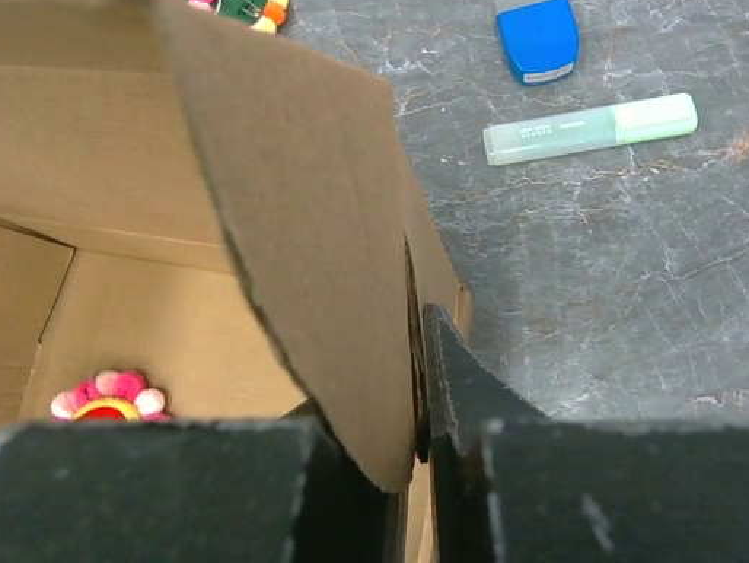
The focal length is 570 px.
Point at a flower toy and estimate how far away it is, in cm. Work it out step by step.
Pixel: (112, 395)
Opposite edges: (57, 395), (163, 395)
Span in the image = 163 - 57 = 106 px
Real span ≈ 5.9 cm
Distance from the camera = focal length × real span / span in the image = 570 × 5.9 / 106 = 31.7 cm
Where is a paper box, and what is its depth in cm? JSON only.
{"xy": [134, 220], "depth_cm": 25.4}
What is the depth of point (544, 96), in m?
0.338
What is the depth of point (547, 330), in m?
0.305
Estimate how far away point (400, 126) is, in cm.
34.6
